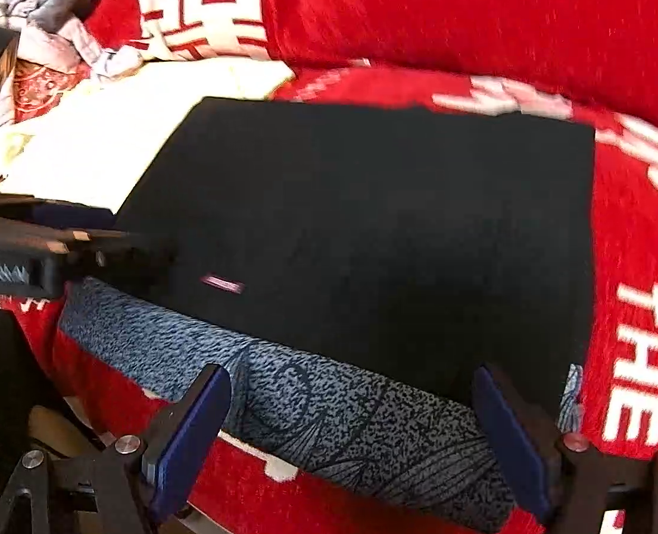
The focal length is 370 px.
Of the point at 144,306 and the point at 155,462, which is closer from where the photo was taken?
the point at 155,462

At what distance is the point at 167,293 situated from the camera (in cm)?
17.6

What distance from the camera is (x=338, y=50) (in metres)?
0.467

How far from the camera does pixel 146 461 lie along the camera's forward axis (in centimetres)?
6.7

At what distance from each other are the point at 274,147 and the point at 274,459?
0.608 ft

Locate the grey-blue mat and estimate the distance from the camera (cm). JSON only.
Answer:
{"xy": [359, 413], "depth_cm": 12.1}

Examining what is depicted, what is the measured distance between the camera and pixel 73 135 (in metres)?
0.470

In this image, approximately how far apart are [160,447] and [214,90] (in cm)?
51.9

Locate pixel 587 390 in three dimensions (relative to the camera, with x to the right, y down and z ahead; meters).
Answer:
(0.135, 0.065, 0.149)

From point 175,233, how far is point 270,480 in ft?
0.493

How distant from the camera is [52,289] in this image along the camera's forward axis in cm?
10.7

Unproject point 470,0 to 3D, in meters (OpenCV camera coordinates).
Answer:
(0.160, -0.314, 0.321)

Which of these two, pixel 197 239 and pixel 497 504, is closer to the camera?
pixel 497 504

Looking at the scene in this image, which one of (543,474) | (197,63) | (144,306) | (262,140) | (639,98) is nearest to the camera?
(543,474)

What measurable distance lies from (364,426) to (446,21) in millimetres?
446

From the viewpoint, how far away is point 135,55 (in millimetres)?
560

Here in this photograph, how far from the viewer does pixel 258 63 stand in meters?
0.515

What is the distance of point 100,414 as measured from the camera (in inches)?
9.74
